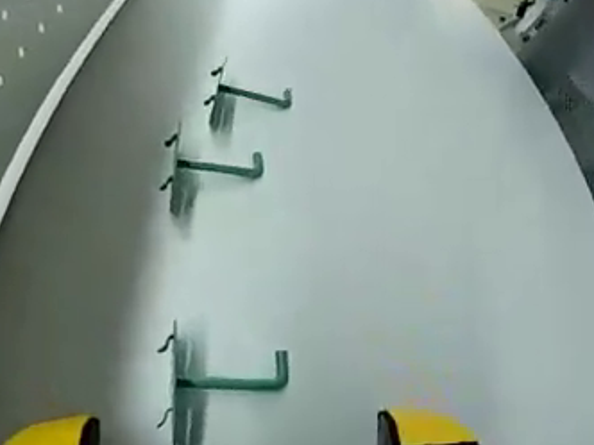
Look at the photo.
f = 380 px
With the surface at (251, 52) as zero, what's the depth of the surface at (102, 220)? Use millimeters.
-75
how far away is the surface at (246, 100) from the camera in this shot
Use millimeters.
204
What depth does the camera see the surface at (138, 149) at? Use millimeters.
179
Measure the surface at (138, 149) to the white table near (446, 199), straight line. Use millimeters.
158
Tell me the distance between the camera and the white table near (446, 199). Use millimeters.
181
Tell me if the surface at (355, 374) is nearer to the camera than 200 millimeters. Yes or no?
yes
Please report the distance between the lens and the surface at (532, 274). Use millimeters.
164
